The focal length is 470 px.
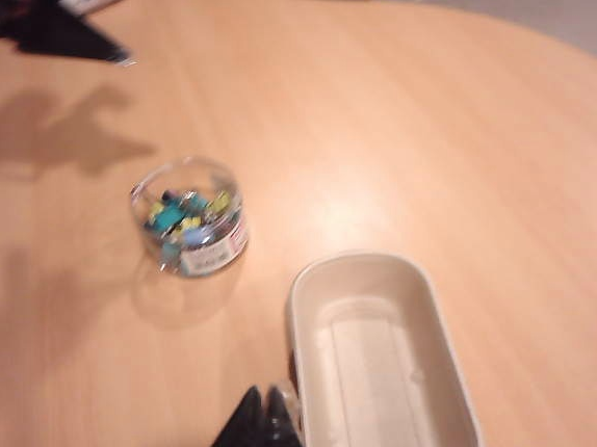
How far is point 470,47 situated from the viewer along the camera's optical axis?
670 mm

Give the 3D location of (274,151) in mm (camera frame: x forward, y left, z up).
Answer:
(558, 29, 86)

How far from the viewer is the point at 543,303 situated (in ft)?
1.369

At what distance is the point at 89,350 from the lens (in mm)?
414

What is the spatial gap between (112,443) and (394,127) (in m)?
0.436

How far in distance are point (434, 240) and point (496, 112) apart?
0.221 meters

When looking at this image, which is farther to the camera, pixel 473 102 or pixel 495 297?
pixel 473 102

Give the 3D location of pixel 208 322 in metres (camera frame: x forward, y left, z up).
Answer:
(0.422, 0.080, -0.088)

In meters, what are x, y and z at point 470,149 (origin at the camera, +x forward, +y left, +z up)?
(0.542, -0.198, 0.086)

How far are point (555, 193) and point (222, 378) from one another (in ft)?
1.252

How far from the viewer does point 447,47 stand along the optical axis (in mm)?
674

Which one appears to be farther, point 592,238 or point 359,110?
point 359,110

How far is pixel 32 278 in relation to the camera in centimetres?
46.4

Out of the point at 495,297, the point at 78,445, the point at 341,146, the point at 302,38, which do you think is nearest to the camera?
the point at 78,445

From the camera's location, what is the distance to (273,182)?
52.6cm

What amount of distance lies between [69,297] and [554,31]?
2.249 m

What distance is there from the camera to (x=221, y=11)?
771 millimetres

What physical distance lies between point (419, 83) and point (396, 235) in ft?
0.846

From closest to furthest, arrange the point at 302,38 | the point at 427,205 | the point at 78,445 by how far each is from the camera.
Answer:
1. the point at 78,445
2. the point at 427,205
3. the point at 302,38

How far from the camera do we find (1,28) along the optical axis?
34.2 cm

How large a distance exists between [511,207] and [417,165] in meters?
0.107

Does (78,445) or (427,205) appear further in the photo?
(427,205)

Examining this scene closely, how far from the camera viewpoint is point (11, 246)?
1.608ft
